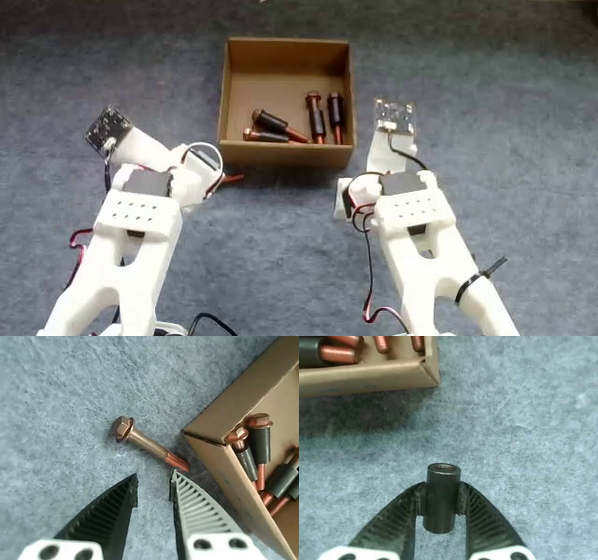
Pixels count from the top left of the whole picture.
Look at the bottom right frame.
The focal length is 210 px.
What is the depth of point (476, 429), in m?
0.15
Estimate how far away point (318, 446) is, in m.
0.16
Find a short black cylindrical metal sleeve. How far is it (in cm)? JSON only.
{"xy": [443, 476], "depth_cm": 11.0}
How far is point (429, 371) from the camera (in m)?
0.10
